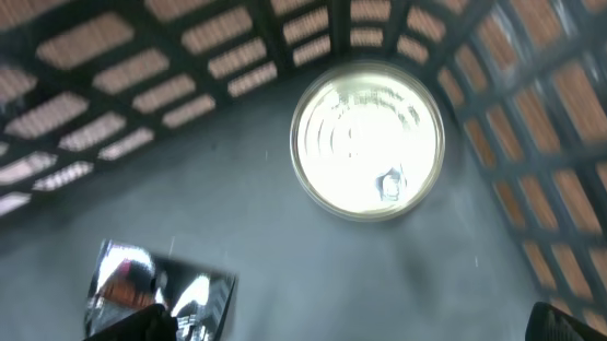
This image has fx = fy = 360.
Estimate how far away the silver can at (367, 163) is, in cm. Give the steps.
Real span ≈ 8.8 cm
Edge pixels: (367, 61), (367, 220)
Apparent span = 220 − 61 = 159 px
Depth = focal length × real span / apparent span = 360 × 8.8 / 159 = 19.9 cm
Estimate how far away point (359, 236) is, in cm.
20.7
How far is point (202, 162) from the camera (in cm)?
20.1
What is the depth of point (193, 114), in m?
0.185
